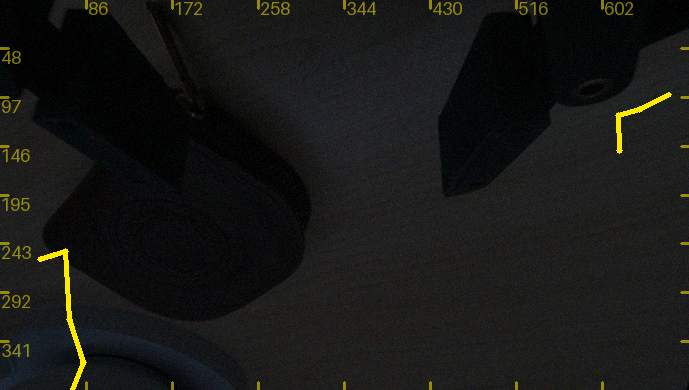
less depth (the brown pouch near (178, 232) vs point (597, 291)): the brown pouch near (178, 232)
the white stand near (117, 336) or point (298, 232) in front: point (298, 232)
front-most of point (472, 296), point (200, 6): point (200, 6)
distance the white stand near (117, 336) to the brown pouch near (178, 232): 14.0 cm
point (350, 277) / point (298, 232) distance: 6.8 cm
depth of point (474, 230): 17.4 cm
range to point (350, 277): 20.5 cm
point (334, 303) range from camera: 22.1 cm
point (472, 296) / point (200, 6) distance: 18.5 cm
